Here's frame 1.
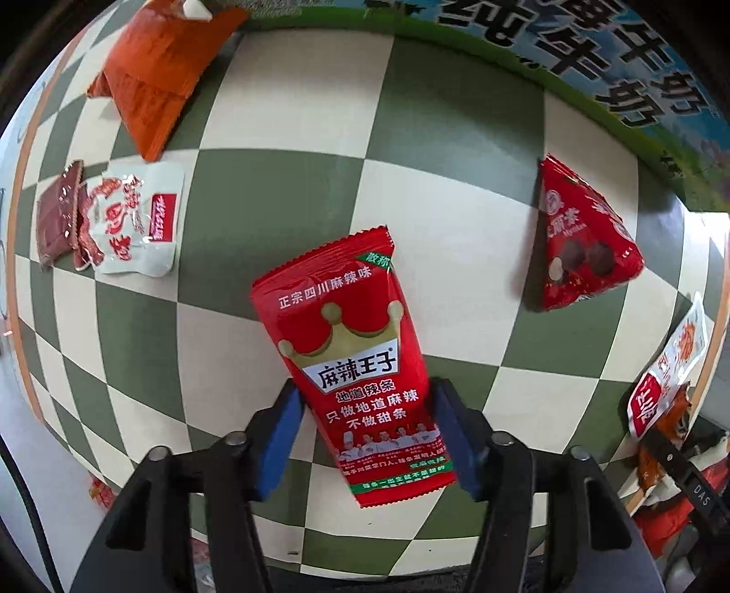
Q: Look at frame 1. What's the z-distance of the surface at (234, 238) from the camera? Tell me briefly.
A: It's roughly 11.1 centimetres from the lens.
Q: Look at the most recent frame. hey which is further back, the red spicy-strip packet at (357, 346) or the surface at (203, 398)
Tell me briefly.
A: My answer is the surface at (203, 398).
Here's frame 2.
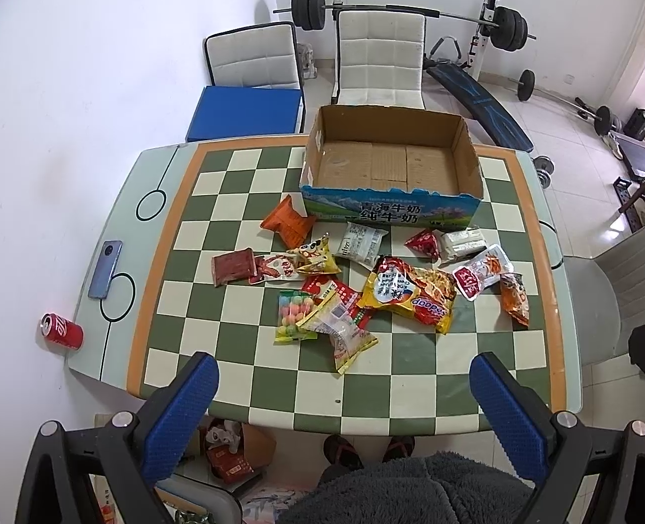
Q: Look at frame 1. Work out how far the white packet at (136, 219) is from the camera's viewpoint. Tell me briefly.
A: Close to 10.4 centimetres.
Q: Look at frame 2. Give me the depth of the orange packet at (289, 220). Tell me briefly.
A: It's roughly 62.1 centimetres from the lens.
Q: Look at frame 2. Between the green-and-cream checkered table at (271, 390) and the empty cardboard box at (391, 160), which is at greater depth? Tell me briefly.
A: The empty cardboard box lies farther out.
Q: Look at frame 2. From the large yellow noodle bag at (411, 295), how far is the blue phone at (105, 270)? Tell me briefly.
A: Approximately 73.1 centimetres.
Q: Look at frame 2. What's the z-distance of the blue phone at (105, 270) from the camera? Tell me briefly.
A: 64.7 centimetres or so.
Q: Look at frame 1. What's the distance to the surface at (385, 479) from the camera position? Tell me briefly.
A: About 11.7 centimetres from the camera.
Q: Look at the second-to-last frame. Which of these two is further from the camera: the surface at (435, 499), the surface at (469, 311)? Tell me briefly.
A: The surface at (435, 499), I'd say.
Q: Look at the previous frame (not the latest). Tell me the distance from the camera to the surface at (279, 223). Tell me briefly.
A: 10.9 centimetres, roughly.
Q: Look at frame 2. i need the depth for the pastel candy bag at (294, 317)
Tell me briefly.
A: Maybe 54.2 centimetres.
